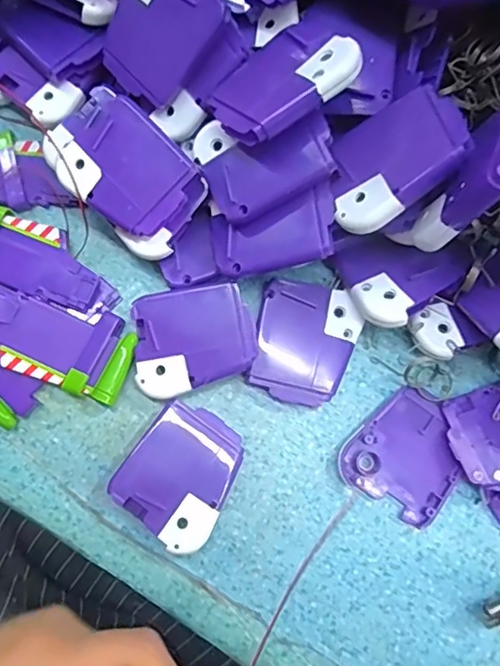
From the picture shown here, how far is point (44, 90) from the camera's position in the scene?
278mm

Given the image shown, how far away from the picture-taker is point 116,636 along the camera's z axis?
7.78 inches

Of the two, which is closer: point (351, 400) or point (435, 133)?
point (435, 133)

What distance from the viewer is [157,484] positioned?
264 mm

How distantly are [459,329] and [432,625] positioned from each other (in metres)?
0.142

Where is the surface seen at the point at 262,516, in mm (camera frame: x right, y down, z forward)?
(5, 91, 278)

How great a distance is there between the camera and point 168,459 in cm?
26.7

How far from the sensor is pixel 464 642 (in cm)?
27.3

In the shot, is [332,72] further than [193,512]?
No

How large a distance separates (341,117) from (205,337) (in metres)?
0.124

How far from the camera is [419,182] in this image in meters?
0.237

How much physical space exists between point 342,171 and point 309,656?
0.753 feet

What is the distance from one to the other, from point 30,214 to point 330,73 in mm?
173

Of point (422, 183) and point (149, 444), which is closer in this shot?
point (422, 183)

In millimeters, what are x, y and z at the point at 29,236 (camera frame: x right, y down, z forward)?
(-117, -51, 281)

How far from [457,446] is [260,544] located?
108mm

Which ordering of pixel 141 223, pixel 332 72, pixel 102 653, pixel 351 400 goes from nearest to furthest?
pixel 102 653, pixel 332 72, pixel 141 223, pixel 351 400

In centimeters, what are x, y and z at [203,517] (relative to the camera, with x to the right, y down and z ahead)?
(-2.3, 8.8, 26.4)

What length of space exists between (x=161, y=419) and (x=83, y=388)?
4.3 centimetres

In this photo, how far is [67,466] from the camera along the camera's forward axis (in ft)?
0.902

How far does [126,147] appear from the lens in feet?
0.847

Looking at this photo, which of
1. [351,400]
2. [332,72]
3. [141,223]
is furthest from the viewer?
[351,400]

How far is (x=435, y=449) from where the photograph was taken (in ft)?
0.944
